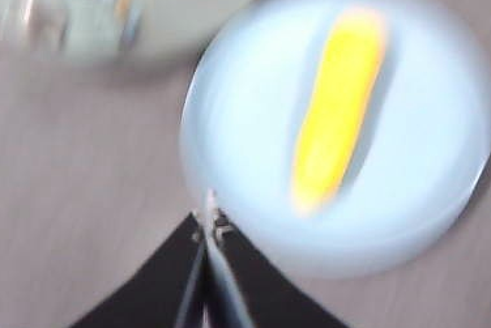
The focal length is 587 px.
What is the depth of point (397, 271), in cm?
35.2
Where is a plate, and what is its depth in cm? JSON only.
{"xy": [434, 180], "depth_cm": 37.3}
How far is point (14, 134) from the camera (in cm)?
45.2
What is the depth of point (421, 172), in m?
0.378
